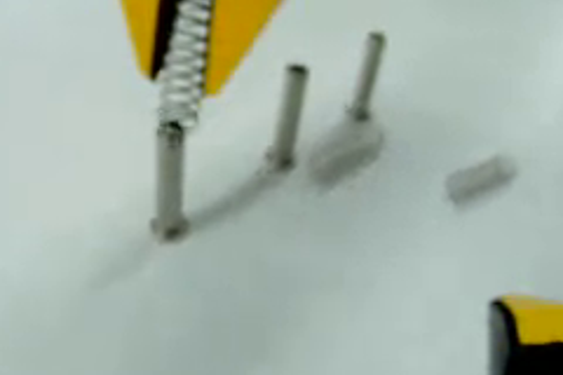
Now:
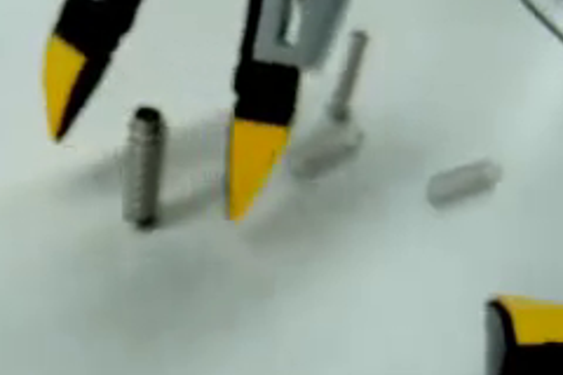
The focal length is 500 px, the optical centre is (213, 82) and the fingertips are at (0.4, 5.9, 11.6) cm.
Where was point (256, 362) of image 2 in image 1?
[276, 364]
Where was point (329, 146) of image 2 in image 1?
[350, 148]
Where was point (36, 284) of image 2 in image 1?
[58, 296]
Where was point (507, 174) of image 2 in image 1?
[524, 169]
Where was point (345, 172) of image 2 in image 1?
[365, 173]
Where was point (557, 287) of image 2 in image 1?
out of view
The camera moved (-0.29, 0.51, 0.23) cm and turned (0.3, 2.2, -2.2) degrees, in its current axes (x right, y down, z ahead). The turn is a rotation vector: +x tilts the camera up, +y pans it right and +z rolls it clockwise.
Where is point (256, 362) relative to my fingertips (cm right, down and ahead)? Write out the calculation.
In image 1: (276, 364)
Lens distortion: too large to triangulate
Depth ≈ 16.0 cm
Right of the camera ≈ 1.6 cm
Down from the camera ≈ 10.1 cm
From the fingertips = (right, down, depth) - fingertips = (1.6, 10.1, 16.0) - (0.4, 5.9, 11.6) = (1.2, 4.2, 4.4) cm
Between the fingers? no
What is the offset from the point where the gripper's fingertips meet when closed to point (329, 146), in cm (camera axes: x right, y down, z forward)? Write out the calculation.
In image 1: (350, 148)
Lens distortion: small
Without the rotation = (350, 148) rotated by (-0.3, -2.2, 2.2) degrees = (327, 155)
Disparity in y = 155 - 146 = 9 px, too small to triangulate
Depth ≈ 28.2 cm
Right of the camera ≈ 6.7 cm
Down from the camera ≈ 3.7 cm
From the fingertips = (right, down, depth) - fingertips = (6.7, 3.7, 28.2) - (0.4, 5.9, 11.6) = (6.3, -2.2, 16.6) cm
Between the fingers? no
